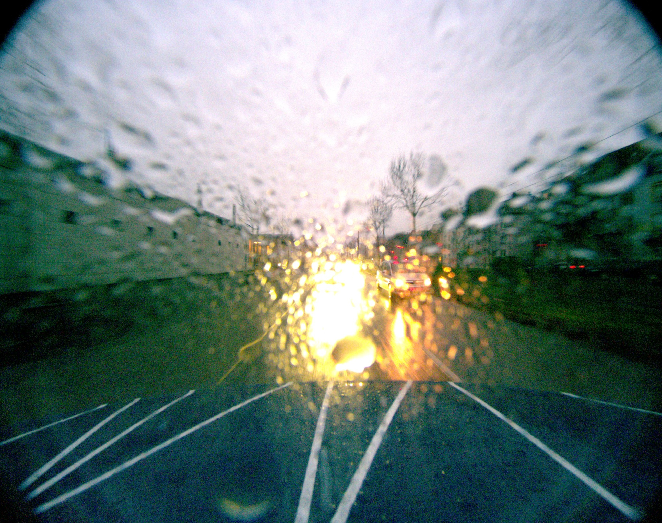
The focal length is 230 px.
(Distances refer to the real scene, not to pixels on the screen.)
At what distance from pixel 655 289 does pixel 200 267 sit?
98.5 feet

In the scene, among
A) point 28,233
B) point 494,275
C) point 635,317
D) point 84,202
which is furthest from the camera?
point 494,275

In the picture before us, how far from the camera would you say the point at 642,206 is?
28448mm

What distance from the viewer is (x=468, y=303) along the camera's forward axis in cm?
804

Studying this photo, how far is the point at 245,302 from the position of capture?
9.42 m

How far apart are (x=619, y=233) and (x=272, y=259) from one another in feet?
173

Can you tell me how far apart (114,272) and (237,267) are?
16676mm

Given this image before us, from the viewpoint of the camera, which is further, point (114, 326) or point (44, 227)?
point (44, 227)

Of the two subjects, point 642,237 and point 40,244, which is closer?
point 40,244

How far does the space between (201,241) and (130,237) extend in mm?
7550

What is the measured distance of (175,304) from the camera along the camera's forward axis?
8.79 meters

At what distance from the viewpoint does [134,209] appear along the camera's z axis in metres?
14.4

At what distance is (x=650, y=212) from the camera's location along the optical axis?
1089 inches

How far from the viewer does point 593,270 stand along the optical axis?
2350 cm

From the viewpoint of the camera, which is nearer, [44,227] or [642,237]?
[44,227]

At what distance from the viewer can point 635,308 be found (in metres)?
7.10

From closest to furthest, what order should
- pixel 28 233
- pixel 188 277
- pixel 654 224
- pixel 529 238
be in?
pixel 28 233 < pixel 188 277 < pixel 654 224 < pixel 529 238

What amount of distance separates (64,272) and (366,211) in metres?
25.5

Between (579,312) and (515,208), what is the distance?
5579 cm

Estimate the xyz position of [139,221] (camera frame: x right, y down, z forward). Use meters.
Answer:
(-12.27, -2.72, 14.82)

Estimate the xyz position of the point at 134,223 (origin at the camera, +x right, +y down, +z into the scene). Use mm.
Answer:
(-12258, -2542, 14392)

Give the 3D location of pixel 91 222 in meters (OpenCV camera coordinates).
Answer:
(-12.31, -2.15, 11.90)

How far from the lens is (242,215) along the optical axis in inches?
659
